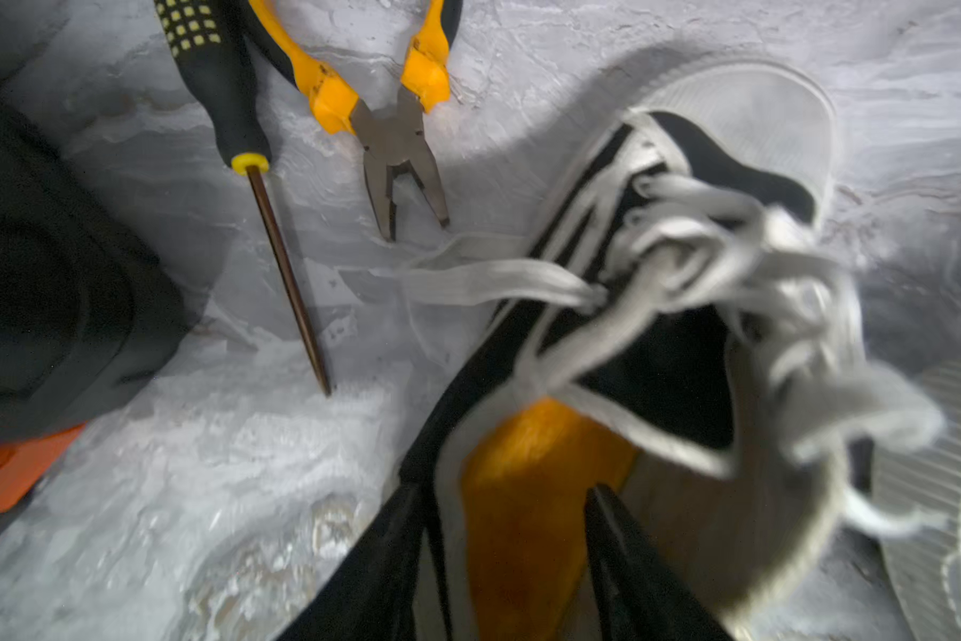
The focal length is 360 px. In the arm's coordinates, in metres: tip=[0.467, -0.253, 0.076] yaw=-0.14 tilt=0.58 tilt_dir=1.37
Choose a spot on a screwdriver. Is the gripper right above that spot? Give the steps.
Screwdriver: pixel (201, 25)
Going straight down, the gripper lands at: (498, 443)
Offset right in the image ≈ -0.120 m
Offset up in the image ≈ 0.159 m
Image right, in the arm's axes = (cos(yaw), sin(yaw)) = (cos(-0.14), sin(-0.14)) = (0.990, -0.140)
Image up, in the arm's axes = (-sin(yaw), cos(yaw)) = (0.140, 0.990)
Move = offset right · image right + offset up · image up = -0.120 · (0.990, -0.140) + 0.159 · (0.140, 0.990) = (-0.097, 0.174) m
New position = tip + move = (0.467, -0.253) + (-0.097, 0.174) = (0.370, -0.079) m
Length of the move = √((-0.097)² + 0.174²) = 0.199 m
Lined up (within 0.02 m)? 0.199 ≥ 0.02, so no
